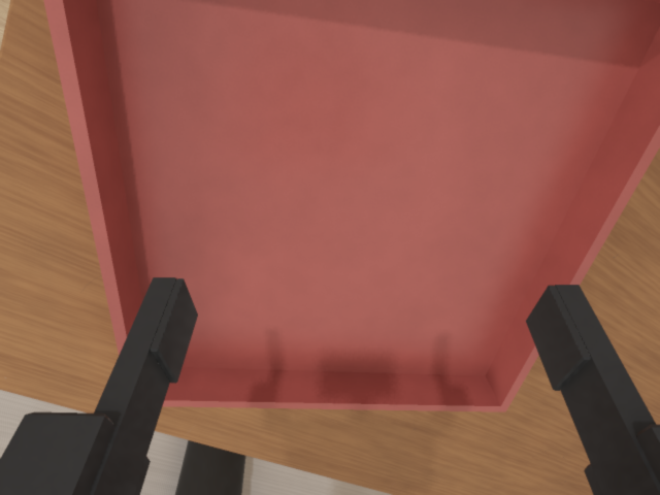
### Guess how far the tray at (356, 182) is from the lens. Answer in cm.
23.3 centimetres

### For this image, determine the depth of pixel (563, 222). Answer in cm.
25.8 centimetres

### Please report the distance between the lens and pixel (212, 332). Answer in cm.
28.8 centimetres

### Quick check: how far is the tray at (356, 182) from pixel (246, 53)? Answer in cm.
9.0 centimetres

